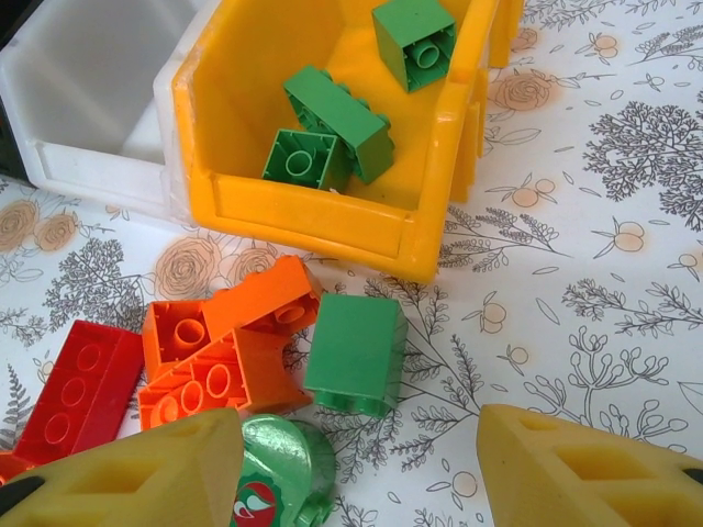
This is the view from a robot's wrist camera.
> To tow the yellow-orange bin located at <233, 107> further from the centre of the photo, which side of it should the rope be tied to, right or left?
left
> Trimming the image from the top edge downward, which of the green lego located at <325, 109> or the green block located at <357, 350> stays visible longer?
the green block
